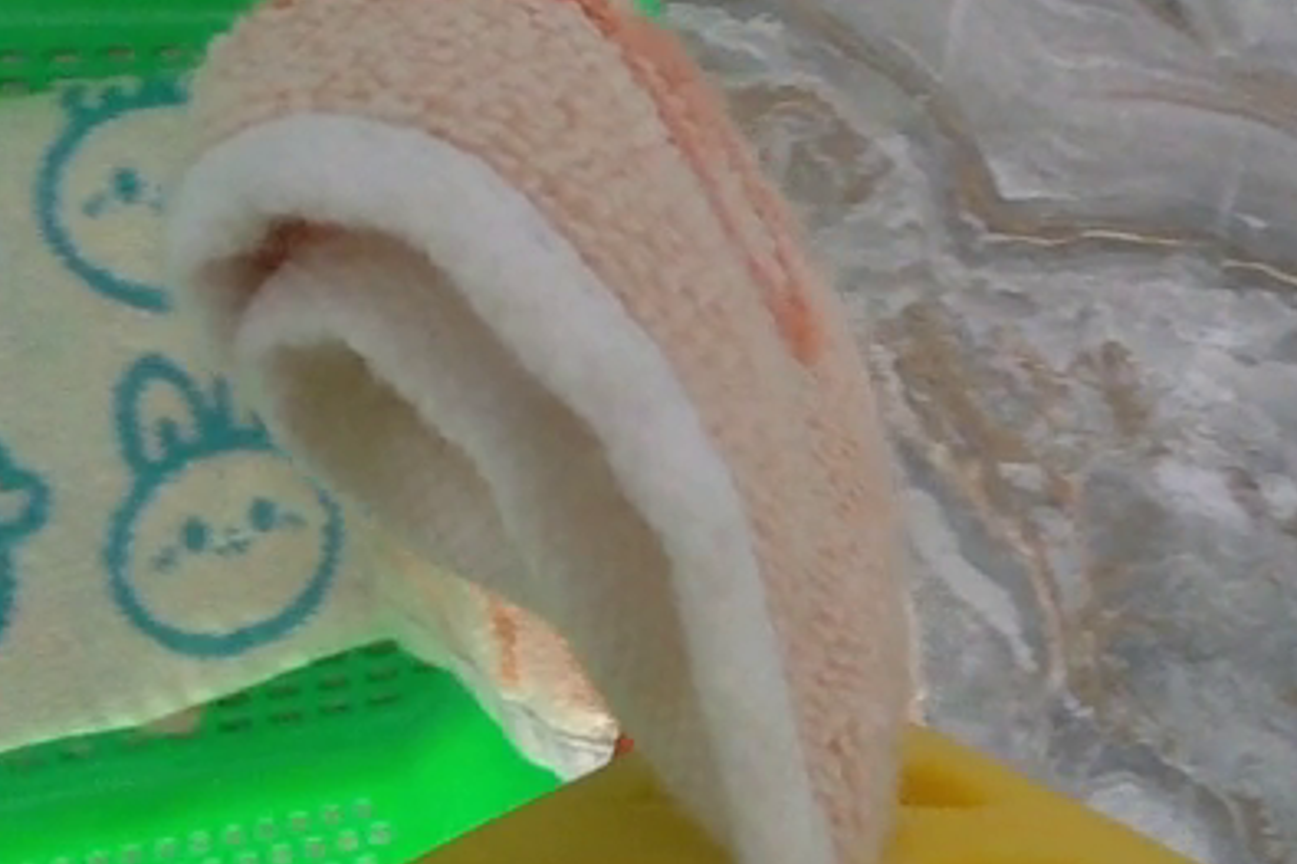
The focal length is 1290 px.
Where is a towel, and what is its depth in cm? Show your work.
Location: (11, 523)
Endpoints: (127, 84), (161, 718)
Size in the image = √((161 − 127)² + (718 − 84)²) = 635 px
True size ≈ 13.3 cm
Distance = focal length × true size ÷ size in the image = 1290 × 13.3 ÷ 635 = 27.0 cm
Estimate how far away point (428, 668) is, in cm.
32.6
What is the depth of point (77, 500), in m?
0.262
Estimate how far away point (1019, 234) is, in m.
0.388
